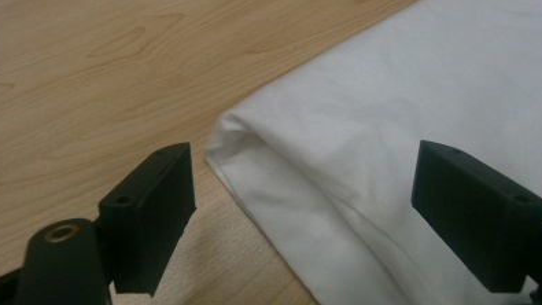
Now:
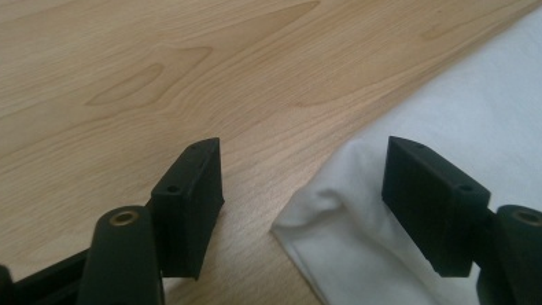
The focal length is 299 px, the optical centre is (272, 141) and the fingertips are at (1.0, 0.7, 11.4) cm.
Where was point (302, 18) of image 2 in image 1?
out of view
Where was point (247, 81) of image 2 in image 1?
[211, 37]
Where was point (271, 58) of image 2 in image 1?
[230, 20]
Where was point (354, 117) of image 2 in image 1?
[293, 59]
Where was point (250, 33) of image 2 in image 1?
[213, 2]
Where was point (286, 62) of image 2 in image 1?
[241, 22]
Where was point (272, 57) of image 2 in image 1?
[231, 19]
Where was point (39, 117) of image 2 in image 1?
[51, 66]
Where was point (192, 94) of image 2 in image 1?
[168, 47]
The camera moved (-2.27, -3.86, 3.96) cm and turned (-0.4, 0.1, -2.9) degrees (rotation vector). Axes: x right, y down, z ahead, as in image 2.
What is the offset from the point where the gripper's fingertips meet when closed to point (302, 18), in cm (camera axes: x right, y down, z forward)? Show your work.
Match in image 1: out of view, so can't triangulate
Depth ≈ 16.6 cm
Right of the camera = (x - centre x) · depth / focal length = (302 - 272) · 16.6 / 299 = 1.7 cm
Down from the camera = (y - centre y) · depth / focal length = (18 - 141) · 16.6 / 299 = -6.8 cm
From the fingertips = (right, down, depth) - fingertips = (1.7, -6.8, 16.6) - (1.0, 0.7, 11.4) = (0.7, -7.5, 5.2) cm
Between the fingers? no
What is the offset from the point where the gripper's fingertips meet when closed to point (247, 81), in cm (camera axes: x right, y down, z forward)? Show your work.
Match in image 1: (211, 37)
Lens distortion: small
With the camera's turn undone = (211, 37) rotated by (0.4, -0.1, 2.9) degrees = (216, 32)
Parallax in y = 32 - 81 = -49 px
Pixels from centre = 32 - 141 = -109 px
Depth = (focal length · move down - pixels from centre · move ahead) / parallax = (299 · (-3.86) - (-109) · 3.96) / (-49) = (-1154.14 - (-431.64)) / (-49) = -722.5 / (-49) = 14.7 cm
Right of the camera = (x - centre x) · depth / focal length = (247 - 272) · 14.7 / 299 = -1.2 cm
Down from the camera = (y - centre y) · depth / focal length = (81 - 141) · 14.7 / 299 = -2.9 cm
From the fingertips = (right, down, depth) - fingertips = (-1.2, -2.9, 14.7) - (1.0, 0.7, 11.4) = (-2.2, -3.6, 3.3) cm
Between the fingers? no
